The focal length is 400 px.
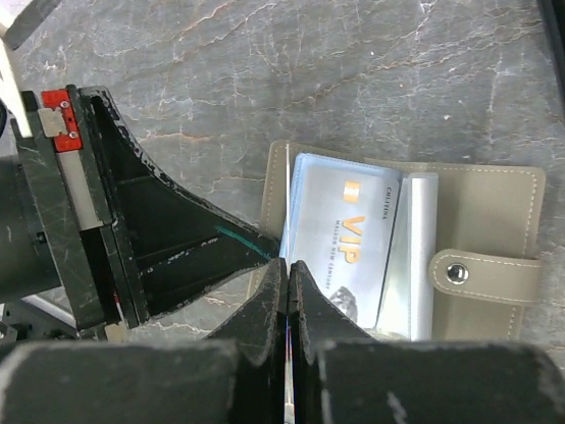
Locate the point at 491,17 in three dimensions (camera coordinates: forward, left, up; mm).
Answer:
(220, -116, 108)

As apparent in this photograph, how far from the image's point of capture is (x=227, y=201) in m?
0.30

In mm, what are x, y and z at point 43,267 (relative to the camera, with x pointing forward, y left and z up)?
(150, 89, -21)

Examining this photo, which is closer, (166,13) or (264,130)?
(264,130)

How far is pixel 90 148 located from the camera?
14.1cm

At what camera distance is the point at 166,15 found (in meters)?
0.34

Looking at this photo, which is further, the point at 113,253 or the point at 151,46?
the point at 151,46

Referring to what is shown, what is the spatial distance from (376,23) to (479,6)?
0.193 feet

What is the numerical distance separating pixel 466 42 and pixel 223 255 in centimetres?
18.0

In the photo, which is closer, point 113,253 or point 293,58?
point 113,253

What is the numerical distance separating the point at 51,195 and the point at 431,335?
199 millimetres

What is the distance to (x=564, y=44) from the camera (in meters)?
0.18

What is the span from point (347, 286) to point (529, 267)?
0.09 meters

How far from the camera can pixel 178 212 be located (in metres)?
0.19

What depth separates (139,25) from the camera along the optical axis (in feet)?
1.15

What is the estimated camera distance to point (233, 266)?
0.21m

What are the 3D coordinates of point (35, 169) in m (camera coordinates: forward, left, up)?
(0.134, 0.082, 0.014)

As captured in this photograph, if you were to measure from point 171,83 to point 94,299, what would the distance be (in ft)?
0.75

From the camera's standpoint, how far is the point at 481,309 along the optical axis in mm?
213

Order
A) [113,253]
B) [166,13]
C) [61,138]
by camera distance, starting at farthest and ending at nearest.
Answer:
[166,13], [113,253], [61,138]

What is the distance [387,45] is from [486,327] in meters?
0.18

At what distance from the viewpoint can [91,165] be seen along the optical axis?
143 mm

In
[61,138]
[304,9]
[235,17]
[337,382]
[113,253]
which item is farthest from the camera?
[235,17]
